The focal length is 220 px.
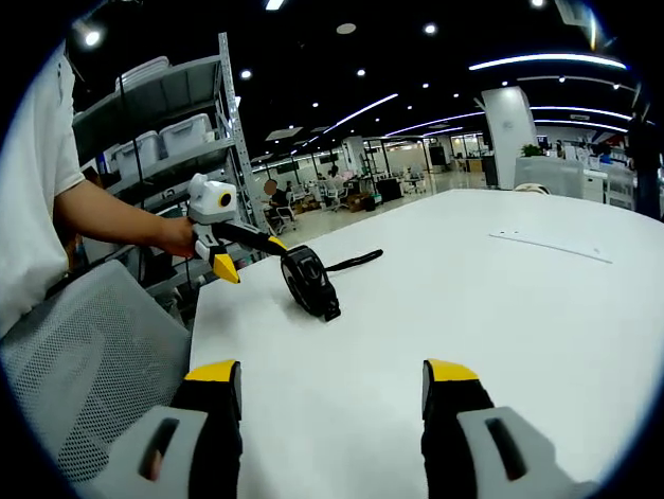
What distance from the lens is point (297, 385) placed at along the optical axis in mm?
184

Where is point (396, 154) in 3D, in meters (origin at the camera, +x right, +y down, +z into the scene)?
(1.590, -2.373, 5.053)

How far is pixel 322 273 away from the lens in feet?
0.95

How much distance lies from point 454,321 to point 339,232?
505 mm

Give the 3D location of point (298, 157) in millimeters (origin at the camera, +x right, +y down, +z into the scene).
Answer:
(-886, -2422, 5503)

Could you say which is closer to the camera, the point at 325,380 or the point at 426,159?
the point at 325,380

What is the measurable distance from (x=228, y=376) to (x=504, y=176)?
5557mm

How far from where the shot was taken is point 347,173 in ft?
16.71

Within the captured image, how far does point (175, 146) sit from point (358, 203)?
4.03 metres

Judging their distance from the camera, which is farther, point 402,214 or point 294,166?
point 294,166

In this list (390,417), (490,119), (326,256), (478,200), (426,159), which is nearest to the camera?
(390,417)

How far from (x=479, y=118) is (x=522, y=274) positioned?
20.606 feet

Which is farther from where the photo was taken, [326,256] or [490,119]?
[490,119]

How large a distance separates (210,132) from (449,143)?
234.45 inches

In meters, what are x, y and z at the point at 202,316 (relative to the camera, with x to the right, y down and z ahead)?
(-0.249, 0.126, 0.366)

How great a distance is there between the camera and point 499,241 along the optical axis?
0.35m

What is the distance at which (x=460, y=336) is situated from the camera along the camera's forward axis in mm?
186

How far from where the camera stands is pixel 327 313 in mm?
275

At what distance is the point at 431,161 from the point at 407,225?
5403 millimetres

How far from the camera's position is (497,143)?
357.2 cm

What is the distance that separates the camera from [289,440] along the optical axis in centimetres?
12.6

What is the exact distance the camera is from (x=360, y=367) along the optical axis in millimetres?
190

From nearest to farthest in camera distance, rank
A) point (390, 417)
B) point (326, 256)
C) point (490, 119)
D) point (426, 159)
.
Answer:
point (390, 417) → point (326, 256) → point (490, 119) → point (426, 159)
